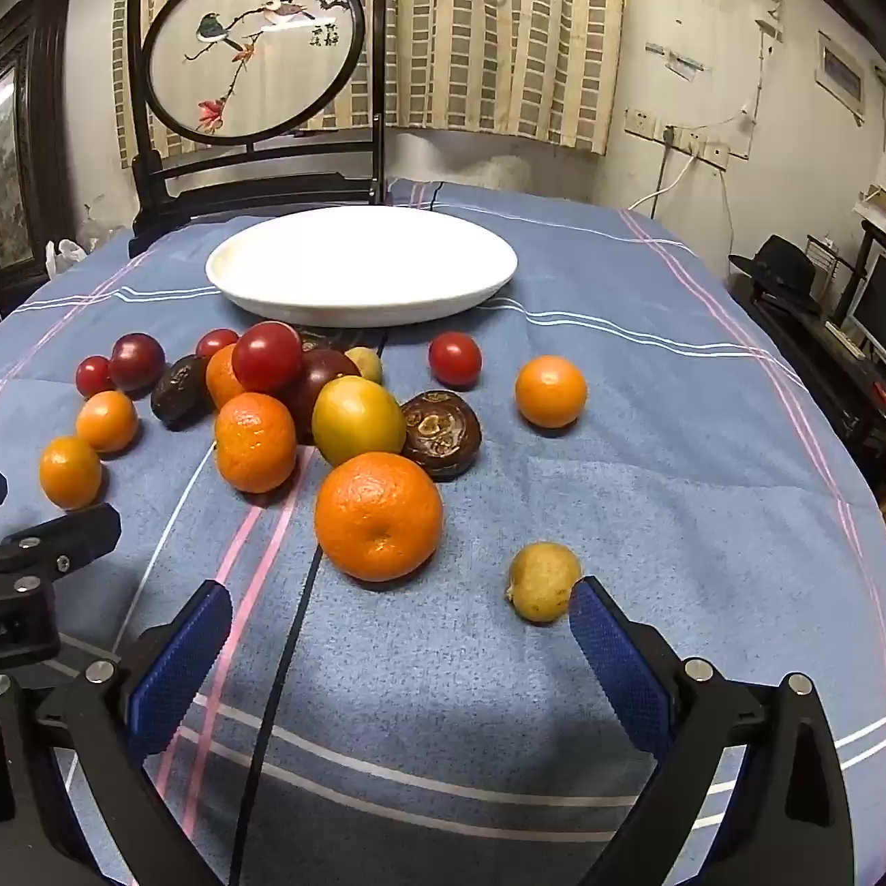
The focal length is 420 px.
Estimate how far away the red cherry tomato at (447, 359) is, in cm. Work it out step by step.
Physical size ≈ 2.9 cm
Edges: (429, 359), (481, 359)
Size in pixels = 481 − 429 = 52 px
Distance = focal length × physical size / size in pixels = 420 × 2.9 / 52 = 23.4 cm
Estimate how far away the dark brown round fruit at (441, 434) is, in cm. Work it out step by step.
Physical size ≈ 4.2 cm
Edges: (441, 390), (441, 480)
Size in pixels = 480 − 390 = 90 px
Distance = focal length × physical size / size in pixels = 420 × 4.2 / 90 = 19.6 cm
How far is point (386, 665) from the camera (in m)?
0.133
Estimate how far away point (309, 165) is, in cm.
97.0
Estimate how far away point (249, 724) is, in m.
0.114
